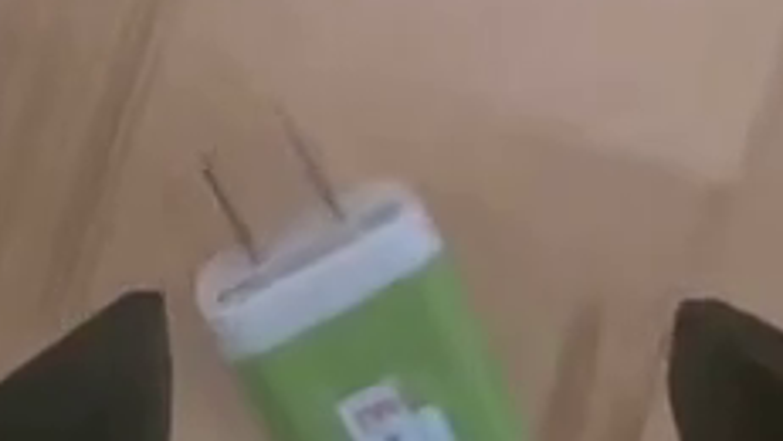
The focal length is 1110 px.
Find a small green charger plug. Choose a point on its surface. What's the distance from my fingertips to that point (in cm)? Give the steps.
Where the fingertips would meet: pixel (428, 365), depth ≈ 10.9 cm
Small green charger plug: pixel (337, 307), depth ≈ 13.9 cm
Forward = object depth − fingertip depth = 13.9 − 10.9 = 3.0 cm
Right of the fingertips ≈ -0.9 cm
Down from the fingertips ≈ -0.2 cm
Distance = √(forward² + right² + down²) = √(3.0² + (-0.9)² + (-0.2)²) = 3.1 cm
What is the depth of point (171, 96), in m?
0.164
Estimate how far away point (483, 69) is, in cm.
17.1
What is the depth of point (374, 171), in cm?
17.0
